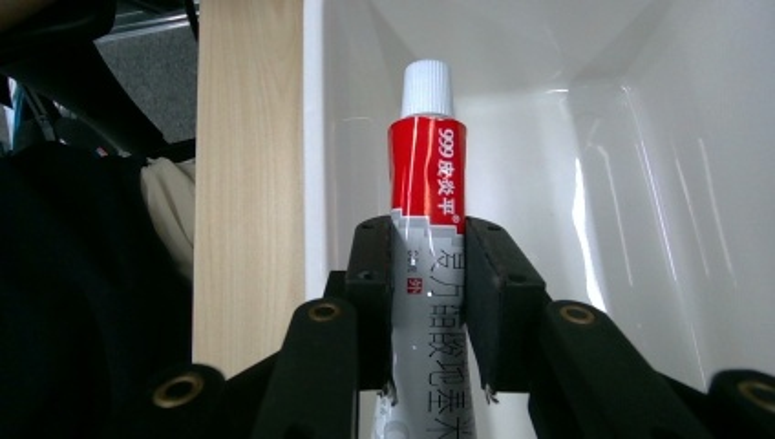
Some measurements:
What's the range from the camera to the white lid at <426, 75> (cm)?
9 cm
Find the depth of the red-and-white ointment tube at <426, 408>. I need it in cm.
8 cm
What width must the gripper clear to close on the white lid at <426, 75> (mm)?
11 mm
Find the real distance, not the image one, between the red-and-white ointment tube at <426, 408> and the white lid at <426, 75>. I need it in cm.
7 cm
